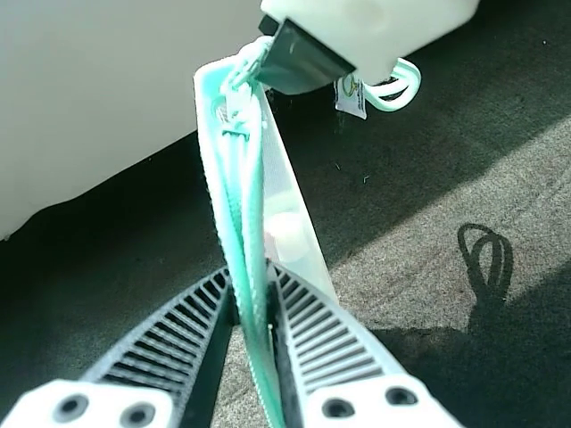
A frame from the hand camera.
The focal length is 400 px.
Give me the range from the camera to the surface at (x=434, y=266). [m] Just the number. 0.33
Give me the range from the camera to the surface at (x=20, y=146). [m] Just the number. 0.42
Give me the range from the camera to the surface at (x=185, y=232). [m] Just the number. 0.41
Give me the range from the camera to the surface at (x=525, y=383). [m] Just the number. 0.27
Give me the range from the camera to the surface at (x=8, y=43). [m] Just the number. 0.35
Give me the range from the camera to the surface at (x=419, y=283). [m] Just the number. 0.33
